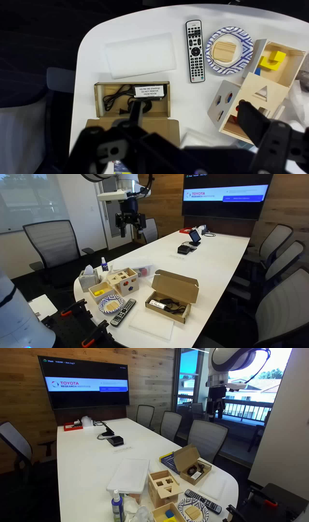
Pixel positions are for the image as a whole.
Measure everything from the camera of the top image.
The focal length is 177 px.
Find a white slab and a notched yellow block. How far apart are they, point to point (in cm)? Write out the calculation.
White slab: at (141, 55), depth ≈ 62.1 cm
Notched yellow block: at (267, 64), depth ≈ 58.0 cm
Offset across the image ≈ 41.9 cm
Depth offset = 62.1 - 58.0 = 4.1 cm
Total distance = sqrt(offset across the image^2 + depth offset^2) = sqrt(41.9^2 + 4.1^2) = 42.1 cm
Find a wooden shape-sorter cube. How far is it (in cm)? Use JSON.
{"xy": [251, 83], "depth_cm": 49.7}
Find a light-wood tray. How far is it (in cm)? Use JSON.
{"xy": [284, 72], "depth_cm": 60.4}
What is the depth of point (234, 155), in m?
0.091
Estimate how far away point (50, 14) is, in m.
1.401
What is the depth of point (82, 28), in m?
1.415
